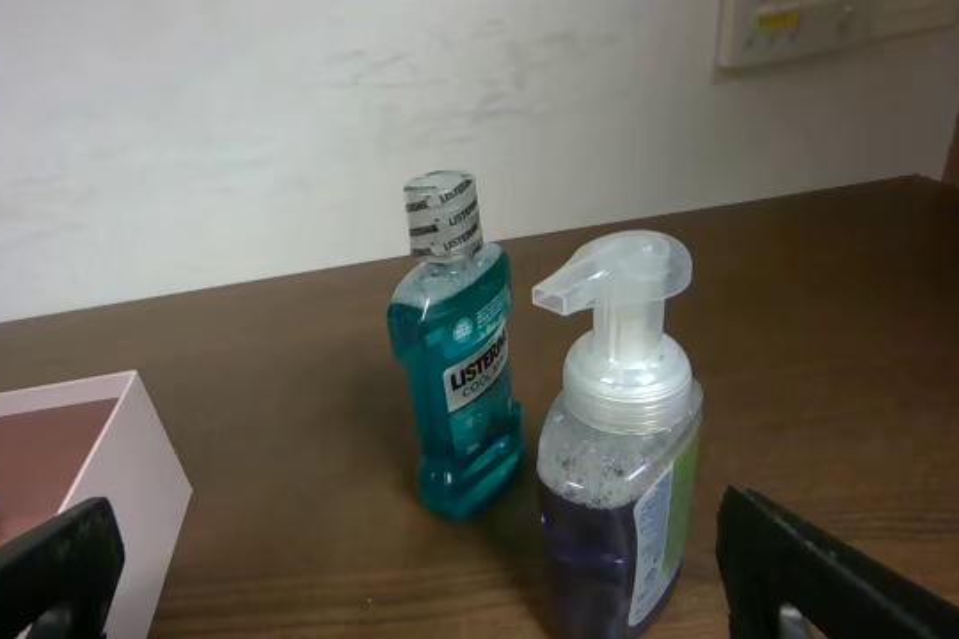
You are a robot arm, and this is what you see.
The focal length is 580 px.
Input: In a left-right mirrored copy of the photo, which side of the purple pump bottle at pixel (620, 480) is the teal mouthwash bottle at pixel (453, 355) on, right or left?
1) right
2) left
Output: 1
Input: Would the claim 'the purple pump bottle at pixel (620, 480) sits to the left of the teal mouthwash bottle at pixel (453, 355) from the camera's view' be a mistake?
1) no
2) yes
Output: 2
